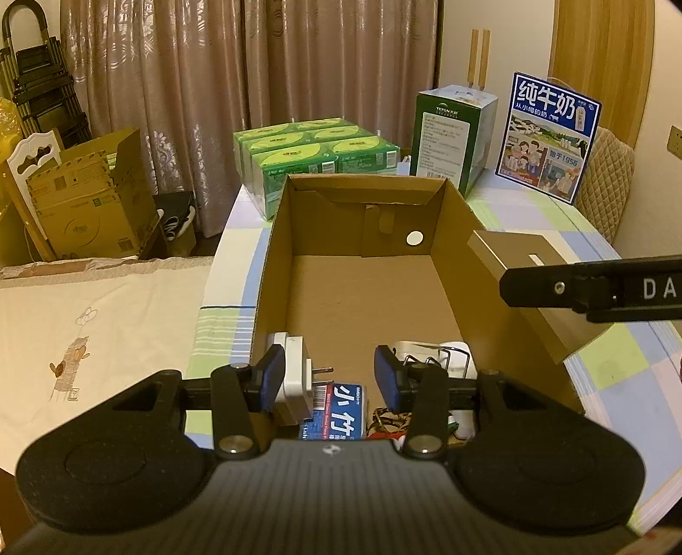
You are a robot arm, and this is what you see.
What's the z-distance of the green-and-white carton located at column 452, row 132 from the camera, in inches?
21.2 inches
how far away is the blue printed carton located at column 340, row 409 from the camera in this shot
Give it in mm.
263 millimetres
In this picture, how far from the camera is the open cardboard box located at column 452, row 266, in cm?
39.7 centimetres
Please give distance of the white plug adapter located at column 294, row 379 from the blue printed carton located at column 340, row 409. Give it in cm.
6.4 centimetres
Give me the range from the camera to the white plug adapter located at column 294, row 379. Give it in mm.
225 millimetres
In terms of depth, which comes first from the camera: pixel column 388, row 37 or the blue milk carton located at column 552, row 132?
the blue milk carton located at column 552, row 132
